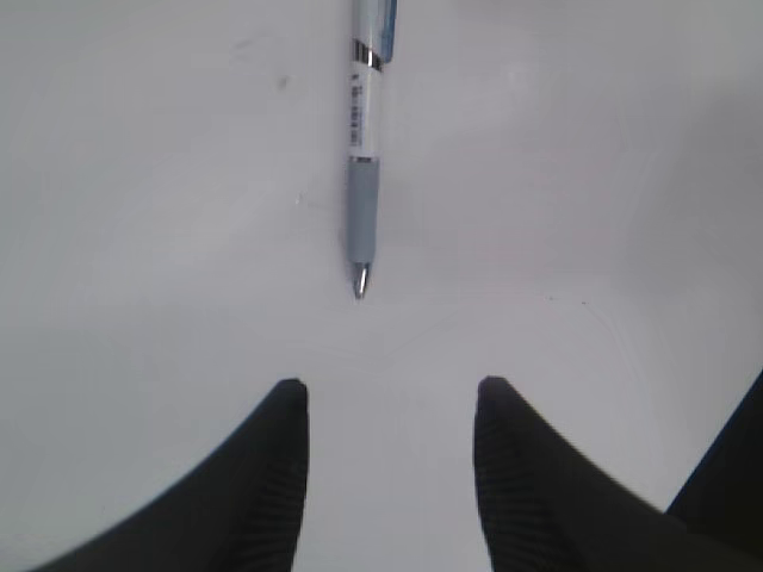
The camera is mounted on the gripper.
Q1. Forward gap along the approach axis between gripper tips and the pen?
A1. Approximately 12.8 cm

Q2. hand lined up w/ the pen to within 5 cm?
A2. No

